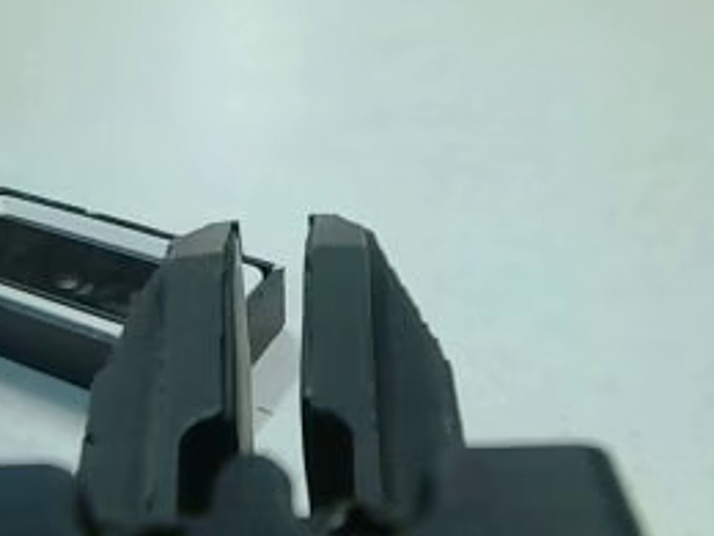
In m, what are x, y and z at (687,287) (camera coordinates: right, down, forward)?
(0.100, 0.006, 0.261)

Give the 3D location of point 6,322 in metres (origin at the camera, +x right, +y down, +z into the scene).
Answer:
(-0.095, 0.015, 0.212)

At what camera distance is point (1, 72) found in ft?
1.276

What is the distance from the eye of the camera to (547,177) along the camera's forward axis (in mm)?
313

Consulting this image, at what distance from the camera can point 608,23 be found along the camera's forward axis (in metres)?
0.454

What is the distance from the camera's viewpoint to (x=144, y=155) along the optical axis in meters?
0.322

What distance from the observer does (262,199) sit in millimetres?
295

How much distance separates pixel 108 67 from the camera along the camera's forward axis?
1.304 feet

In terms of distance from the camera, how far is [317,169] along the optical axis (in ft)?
1.034

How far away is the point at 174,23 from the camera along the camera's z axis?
1.481ft

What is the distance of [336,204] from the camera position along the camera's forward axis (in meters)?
0.293

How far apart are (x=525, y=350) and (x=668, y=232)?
8.5 cm

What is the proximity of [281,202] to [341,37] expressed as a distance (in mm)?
173

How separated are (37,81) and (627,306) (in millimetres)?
288

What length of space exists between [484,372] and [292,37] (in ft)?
0.879

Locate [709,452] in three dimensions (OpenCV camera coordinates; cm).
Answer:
(8.4, 4.4, 20.5)

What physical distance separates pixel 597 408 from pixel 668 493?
0.028 metres

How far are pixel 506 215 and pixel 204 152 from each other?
0.122 metres
